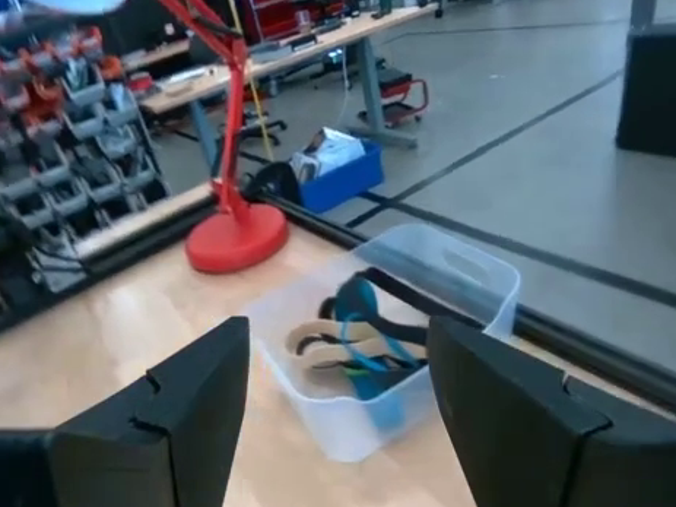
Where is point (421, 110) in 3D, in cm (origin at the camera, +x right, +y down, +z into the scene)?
(56.2, -98.8, 332.3)

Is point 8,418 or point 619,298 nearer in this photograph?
point 8,418

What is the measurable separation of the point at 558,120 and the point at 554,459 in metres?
3.140

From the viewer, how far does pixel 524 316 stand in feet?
1.366

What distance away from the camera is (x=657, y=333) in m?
1.447

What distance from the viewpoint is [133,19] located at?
382.5 centimetres

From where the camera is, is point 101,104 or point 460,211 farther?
point 460,211

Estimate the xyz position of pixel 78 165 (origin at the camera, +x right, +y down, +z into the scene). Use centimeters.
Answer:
(-117.9, -39.7, 202.0)

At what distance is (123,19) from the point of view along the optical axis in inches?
148.97

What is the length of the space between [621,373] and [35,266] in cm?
68.5

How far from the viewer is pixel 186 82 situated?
94.11 inches

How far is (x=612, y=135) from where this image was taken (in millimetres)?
2560

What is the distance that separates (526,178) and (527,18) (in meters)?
3.590

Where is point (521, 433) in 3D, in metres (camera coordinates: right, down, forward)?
(0.027, 0.027, 0.073)

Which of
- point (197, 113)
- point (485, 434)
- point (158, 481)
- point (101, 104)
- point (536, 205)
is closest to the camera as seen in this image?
point (158, 481)

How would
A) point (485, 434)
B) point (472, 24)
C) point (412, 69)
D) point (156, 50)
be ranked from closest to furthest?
point (485, 434) < point (156, 50) < point (412, 69) < point (472, 24)

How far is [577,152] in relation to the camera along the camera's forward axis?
8.128ft

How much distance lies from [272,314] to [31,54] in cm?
199.3

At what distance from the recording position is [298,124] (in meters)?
3.629

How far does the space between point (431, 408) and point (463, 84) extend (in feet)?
12.629

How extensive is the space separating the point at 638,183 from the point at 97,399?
2308 mm

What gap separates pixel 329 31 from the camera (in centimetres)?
271.1

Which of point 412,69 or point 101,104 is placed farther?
point 412,69
